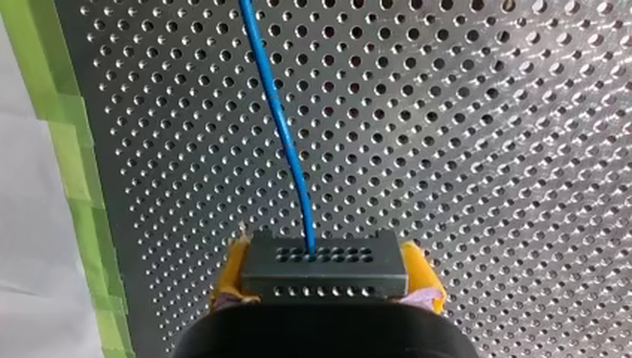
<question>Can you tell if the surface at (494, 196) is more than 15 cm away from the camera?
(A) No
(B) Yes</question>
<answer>B</answer>
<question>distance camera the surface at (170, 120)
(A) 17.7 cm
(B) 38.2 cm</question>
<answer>B</answer>
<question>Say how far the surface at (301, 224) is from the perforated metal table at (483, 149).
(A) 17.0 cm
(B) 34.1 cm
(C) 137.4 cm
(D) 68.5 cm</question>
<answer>A</answer>
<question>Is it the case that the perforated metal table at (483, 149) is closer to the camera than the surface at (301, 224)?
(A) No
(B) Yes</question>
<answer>B</answer>
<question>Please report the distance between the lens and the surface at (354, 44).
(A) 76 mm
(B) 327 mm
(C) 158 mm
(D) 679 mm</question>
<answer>B</answer>
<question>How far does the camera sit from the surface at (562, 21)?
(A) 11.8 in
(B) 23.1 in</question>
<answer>A</answer>
